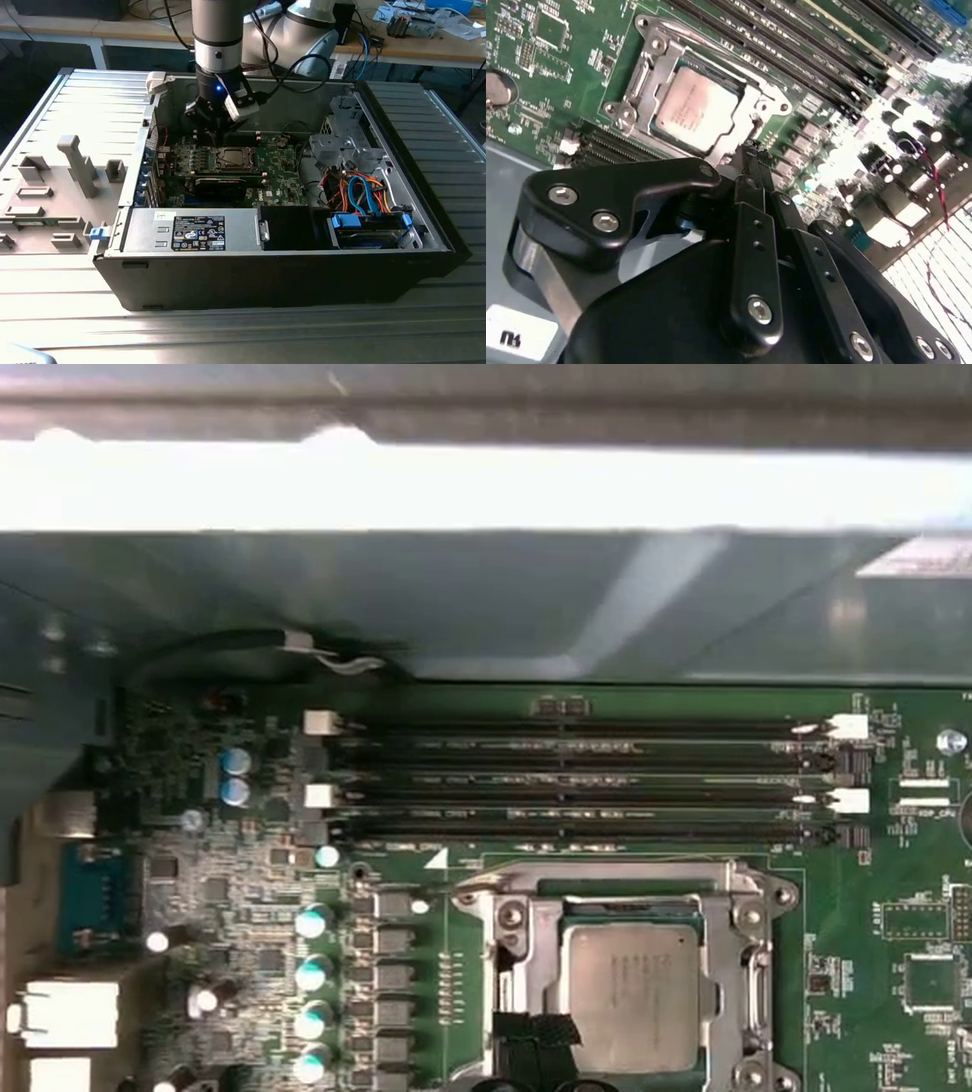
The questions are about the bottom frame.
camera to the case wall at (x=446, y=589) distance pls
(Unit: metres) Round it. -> 0.13 m.
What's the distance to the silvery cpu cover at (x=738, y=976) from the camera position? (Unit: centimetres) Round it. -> 19 cm.
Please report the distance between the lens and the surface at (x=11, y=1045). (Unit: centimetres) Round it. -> 17 cm.
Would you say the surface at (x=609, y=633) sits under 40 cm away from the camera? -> Yes.
